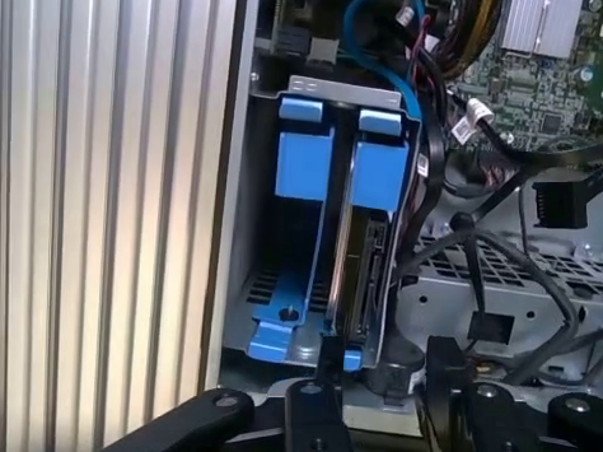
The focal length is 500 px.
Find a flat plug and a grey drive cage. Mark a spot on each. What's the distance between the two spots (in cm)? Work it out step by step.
Flat plug: at (557, 200), depth ≈ 14.6 cm
Grey drive cage: at (318, 88), depth ≈ 19.4 cm
Offset across the image ≈ 8.4 cm
Depth offset = 19.4 - 14.6 = 4.8 cm
Distance = √(offset across the image² + depth offset²) = √(8.4² + 4.8²) = 9.7 cm
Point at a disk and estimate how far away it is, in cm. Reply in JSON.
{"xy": [367, 256], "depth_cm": 21.5}
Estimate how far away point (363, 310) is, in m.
0.221
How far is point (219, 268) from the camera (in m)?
0.195
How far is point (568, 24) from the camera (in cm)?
30.9
